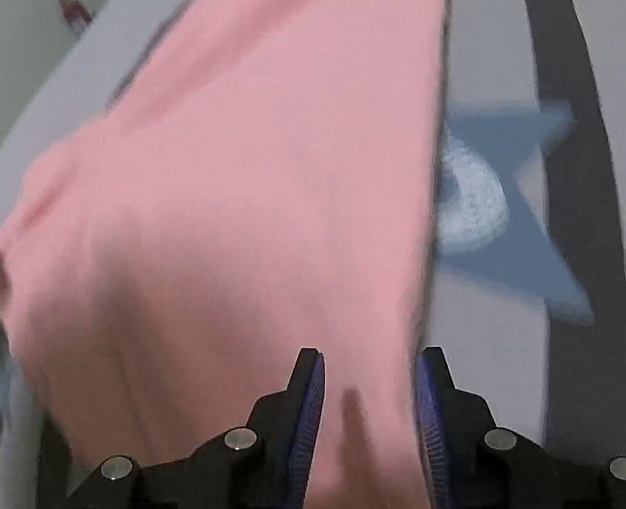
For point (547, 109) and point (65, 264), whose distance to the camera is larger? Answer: point (65, 264)
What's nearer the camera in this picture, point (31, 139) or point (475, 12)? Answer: point (475, 12)
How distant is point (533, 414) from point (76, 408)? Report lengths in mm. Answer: 269 mm
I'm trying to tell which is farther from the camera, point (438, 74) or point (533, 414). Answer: point (438, 74)
